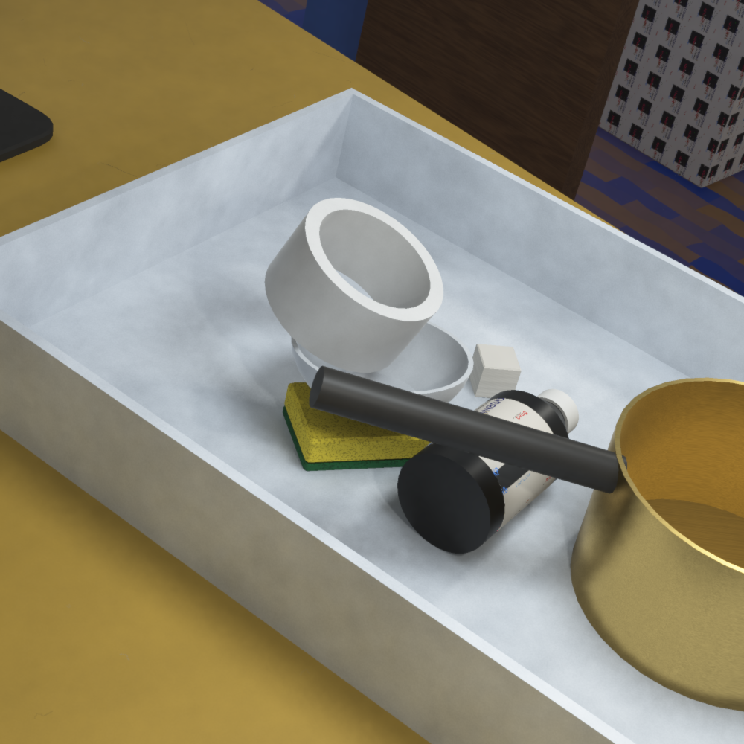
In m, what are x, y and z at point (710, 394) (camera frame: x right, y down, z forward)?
(0.197, 0.013, 0.880)

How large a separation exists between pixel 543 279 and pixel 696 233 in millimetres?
2196

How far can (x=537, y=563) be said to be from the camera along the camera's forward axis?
86.3cm

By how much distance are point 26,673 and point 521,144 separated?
1814mm

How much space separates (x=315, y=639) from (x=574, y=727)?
0.493 feet

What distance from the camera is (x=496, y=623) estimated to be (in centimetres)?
81.8

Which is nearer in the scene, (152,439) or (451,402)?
(152,439)

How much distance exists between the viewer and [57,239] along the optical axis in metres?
0.920

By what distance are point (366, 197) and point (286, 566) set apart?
0.455m

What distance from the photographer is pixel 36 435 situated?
0.847 meters

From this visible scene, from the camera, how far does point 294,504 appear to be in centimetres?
86.1

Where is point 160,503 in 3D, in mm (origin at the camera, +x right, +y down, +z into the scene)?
(-113, 70, 802)

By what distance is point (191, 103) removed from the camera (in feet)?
3.999

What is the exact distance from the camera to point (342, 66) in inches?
52.28

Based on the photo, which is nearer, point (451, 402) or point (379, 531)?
point (379, 531)

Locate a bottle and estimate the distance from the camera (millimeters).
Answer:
(475, 486), 819 millimeters

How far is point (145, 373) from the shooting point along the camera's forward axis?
36.55 inches
